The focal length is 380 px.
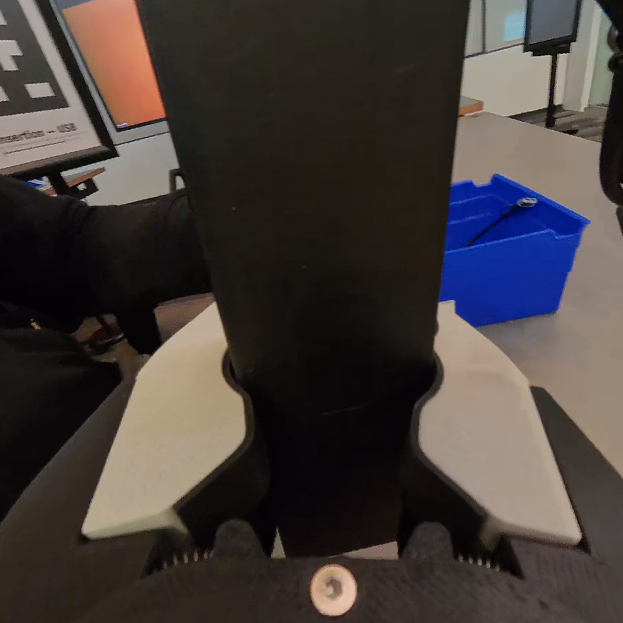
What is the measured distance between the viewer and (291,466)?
96 millimetres

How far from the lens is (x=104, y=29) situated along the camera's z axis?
10.912ft

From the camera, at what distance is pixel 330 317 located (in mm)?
77

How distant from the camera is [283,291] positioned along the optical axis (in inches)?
2.93

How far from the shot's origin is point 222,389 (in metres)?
0.086

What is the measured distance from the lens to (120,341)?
6.951 feet

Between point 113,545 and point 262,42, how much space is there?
77 millimetres

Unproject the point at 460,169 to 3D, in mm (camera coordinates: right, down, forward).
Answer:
(388, -358, 968)

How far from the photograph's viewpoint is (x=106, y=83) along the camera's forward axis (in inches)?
138.07

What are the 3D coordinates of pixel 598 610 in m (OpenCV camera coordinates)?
(0.039, 0.041, 0.047)

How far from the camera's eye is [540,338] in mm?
366

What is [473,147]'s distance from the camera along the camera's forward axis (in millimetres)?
1144

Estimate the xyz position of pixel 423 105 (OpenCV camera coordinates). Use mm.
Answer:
(18, -32, 61)
